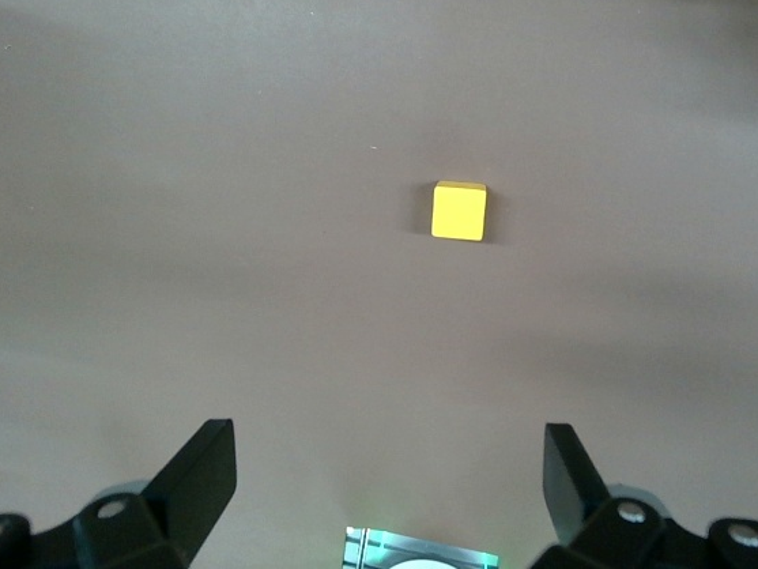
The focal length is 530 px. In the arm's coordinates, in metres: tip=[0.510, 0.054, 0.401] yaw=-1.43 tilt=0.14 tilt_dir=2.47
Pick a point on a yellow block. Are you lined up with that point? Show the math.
Yellow block: at (460, 202)
Going straight down, the gripper lands at: (452, 227)
Gap right in the picture: about 0.008 m
Gap up in the picture: about 0.024 m
Picture right, in the arm's axes = (cos(yaw), sin(yaw)) = (cos(-1.43), sin(-1.43)) = (0.140, -0.990)
Picture up, in the arm's axes = (-sin(yaw), cos(yaw)) = (0.990, 0.140)
Move = gap right * picture right + gap up * picture up = 0.008 * (0.140, -0.990) + 0.024 * (0.990, 0.140) = (0.025, -0.005) m
Goal = tip + move = (0.510, 0.054) + (0.025, -0.005) = (0.535, 0.049) m
Distance to move = sqrt(0.025^2 + (-0.005)^2) = 0.025 m
Lined up (within 0.02 m)? 0.025 >= 0.02, so no
